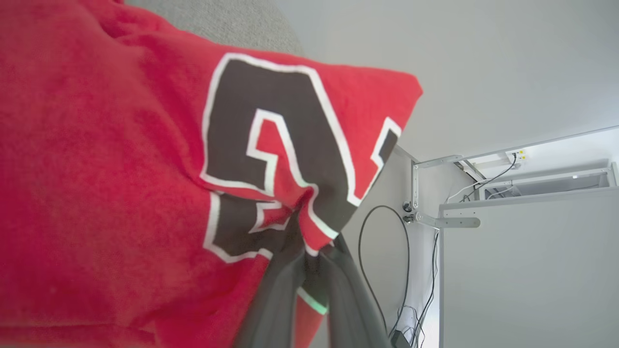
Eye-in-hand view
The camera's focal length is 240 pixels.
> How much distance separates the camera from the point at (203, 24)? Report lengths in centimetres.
Depth: 19.4 cm.
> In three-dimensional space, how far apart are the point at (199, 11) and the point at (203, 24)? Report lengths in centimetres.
It's about 1.1 cm.
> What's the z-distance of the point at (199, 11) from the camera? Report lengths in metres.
Around 0.193 m.
